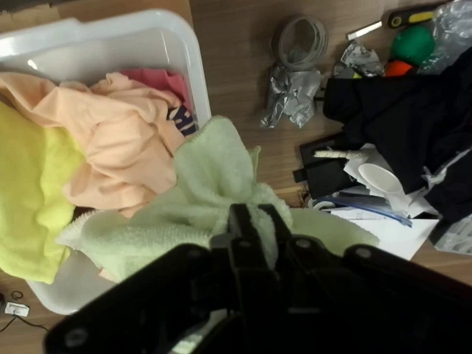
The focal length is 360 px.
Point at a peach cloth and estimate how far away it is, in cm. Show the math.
Position in the image: (111, 113)
Edges: (87, 87), (87, 206)
Apparent span = 206 − 87 = 119 px
True span ≈ 13.0 cm
Depth = focal length × true span / apparent span = 360 × 13.0 / 119 = 39.3 cm
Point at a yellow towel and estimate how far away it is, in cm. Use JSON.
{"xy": [2, 209], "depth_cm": 38.4}
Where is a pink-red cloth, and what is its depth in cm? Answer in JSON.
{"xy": [163, 80], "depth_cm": 40.4}
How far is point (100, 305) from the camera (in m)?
0.095
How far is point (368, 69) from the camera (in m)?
0.679
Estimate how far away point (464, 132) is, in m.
0.607
